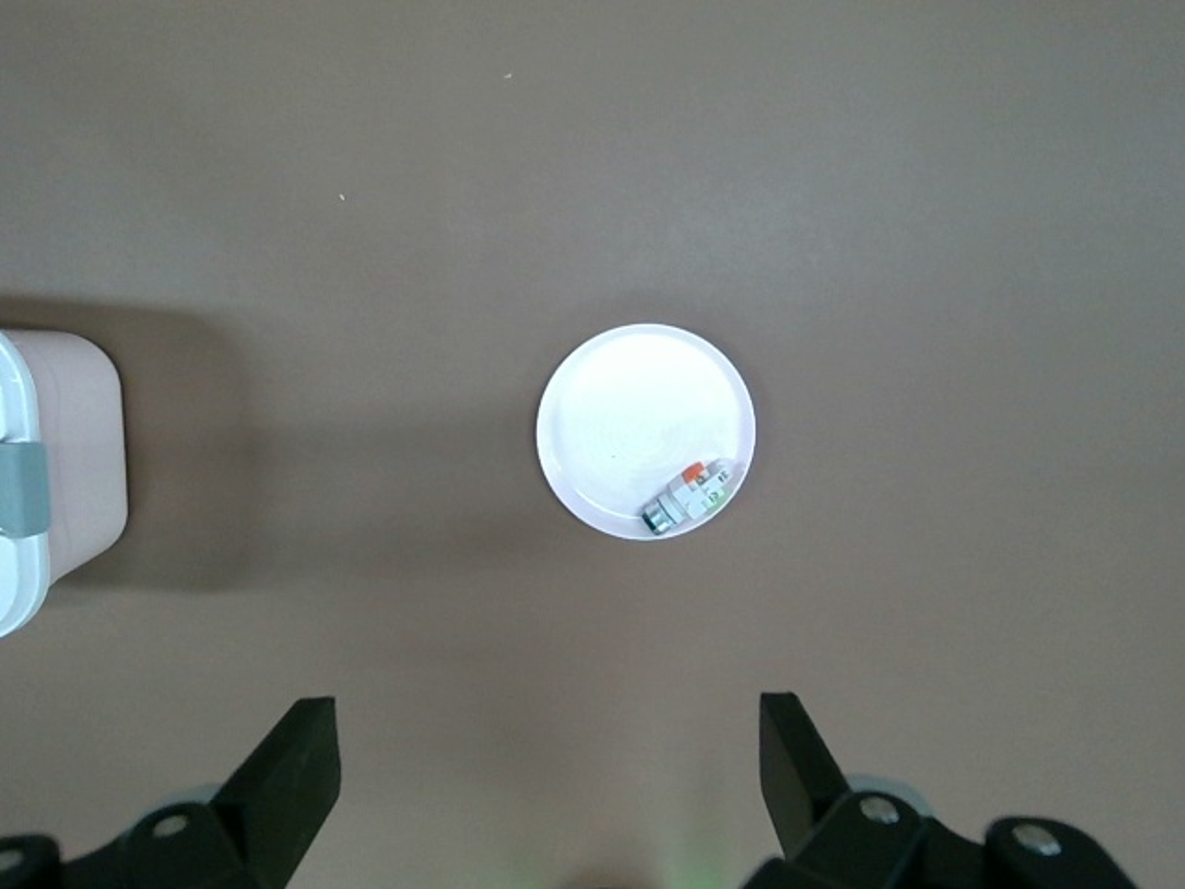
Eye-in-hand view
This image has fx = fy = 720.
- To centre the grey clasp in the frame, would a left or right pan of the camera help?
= left
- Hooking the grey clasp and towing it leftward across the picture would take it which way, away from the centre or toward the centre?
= away from the centre
